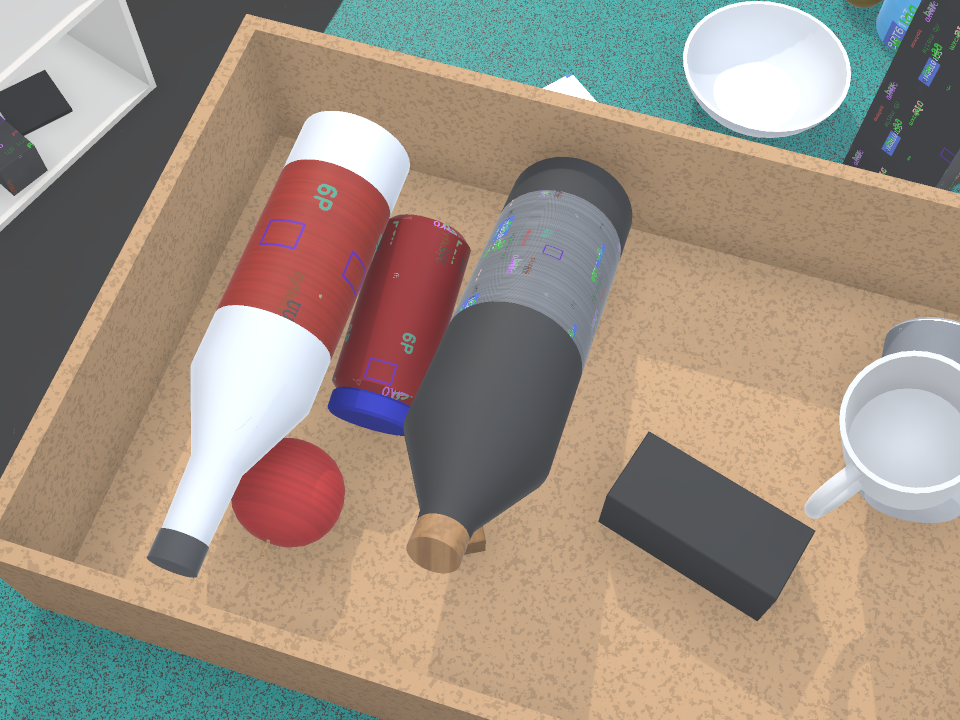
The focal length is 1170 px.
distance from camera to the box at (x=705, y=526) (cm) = 71
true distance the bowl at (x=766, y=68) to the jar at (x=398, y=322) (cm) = 40
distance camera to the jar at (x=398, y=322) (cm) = 75
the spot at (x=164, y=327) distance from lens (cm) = 79
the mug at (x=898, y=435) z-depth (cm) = 72
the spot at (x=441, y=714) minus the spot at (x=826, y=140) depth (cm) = -28
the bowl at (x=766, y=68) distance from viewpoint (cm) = 94
